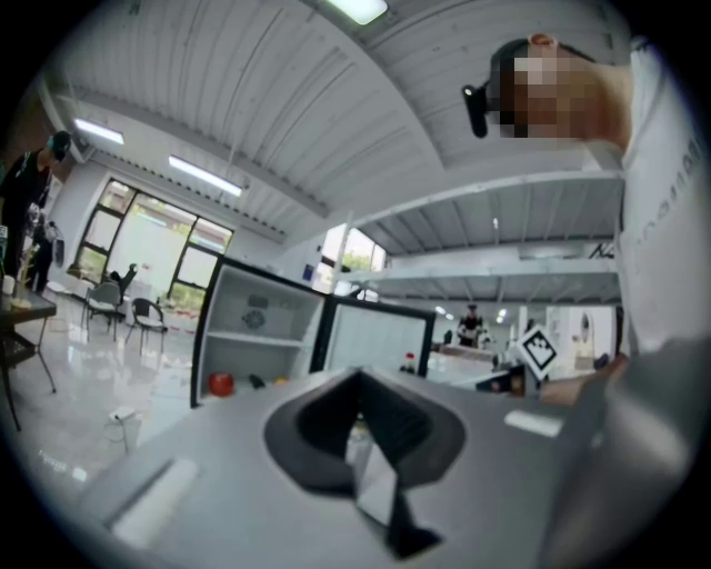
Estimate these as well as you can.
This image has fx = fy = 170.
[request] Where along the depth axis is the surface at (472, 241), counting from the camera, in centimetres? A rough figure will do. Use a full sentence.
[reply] The distance from the camera to the surface at (472, 241) is 107 centimetres.
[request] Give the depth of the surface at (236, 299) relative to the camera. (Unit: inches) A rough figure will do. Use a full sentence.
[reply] The z-distance from the camera to the surface at (236, 299) is 23 inches.
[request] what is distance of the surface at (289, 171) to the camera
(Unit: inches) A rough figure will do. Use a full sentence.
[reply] The depth of the surface at (289, 171) is 77 inches.
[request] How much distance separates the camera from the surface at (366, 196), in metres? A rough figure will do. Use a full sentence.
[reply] The range from the camera to the surface at (366, 196) is 2.16 metres.
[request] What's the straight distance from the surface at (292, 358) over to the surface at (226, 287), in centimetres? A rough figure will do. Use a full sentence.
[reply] The distance of the surface at (292, 358) from the surface at (226, 287) is about 40 centimetres.
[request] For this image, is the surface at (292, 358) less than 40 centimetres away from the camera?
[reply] nope
